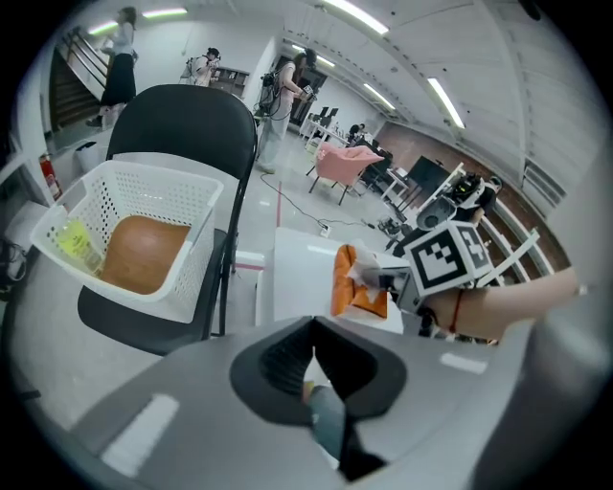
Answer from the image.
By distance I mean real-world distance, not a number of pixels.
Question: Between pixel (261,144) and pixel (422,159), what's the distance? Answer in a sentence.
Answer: Taking depth into account, pixel (261,144) and pixel (422,159) are 3.96 meters apart.

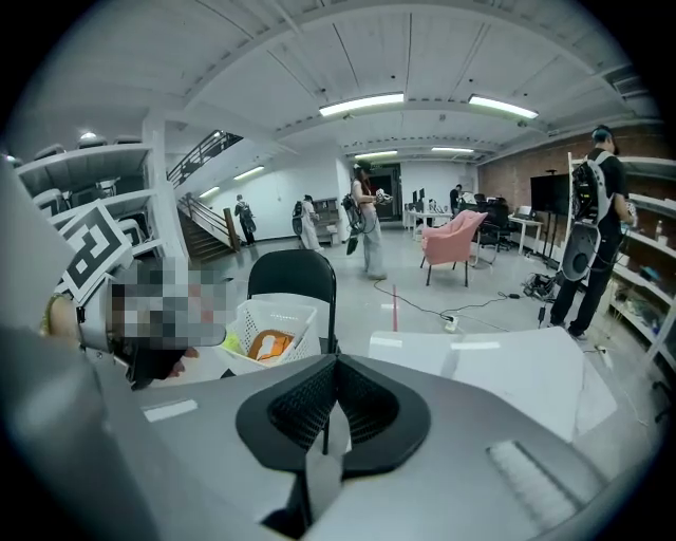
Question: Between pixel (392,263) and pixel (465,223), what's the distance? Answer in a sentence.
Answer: Taking depth into account, pixel (392,263) and pixel (465,223) are 1.23 meters apart.

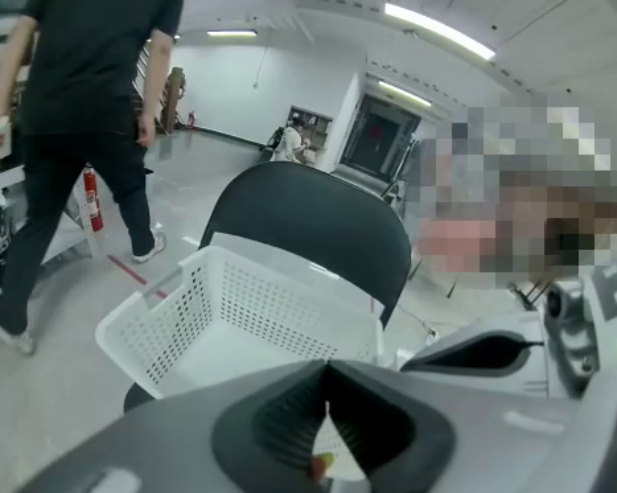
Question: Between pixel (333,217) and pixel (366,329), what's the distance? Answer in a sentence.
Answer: Taking depth into account, pixel (333,217) and pixel (366,329) are 0.23 meters apart.

